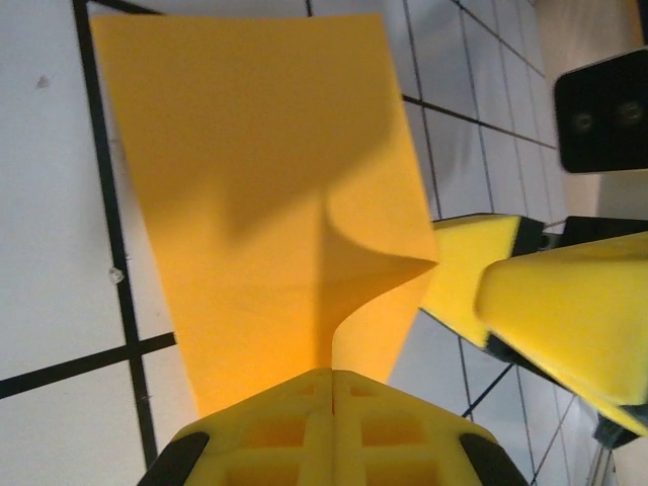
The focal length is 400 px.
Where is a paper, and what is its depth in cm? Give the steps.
Pixel: (264, 131)
Endpoints: (146, 222), (414, 157)
Size in pixels = √((414 − 146)² + (222 − 157)²) = 276 px
Physical size ≈ 9.6 cm
Depth = focal length × physical size / size in pixels = 400 × 9.6 / 276 = 13.9 cm
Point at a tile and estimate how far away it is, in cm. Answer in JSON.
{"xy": [73, 429], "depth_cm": 9.7}
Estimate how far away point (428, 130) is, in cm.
26.0
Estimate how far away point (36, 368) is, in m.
0.093
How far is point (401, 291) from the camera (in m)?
0.145
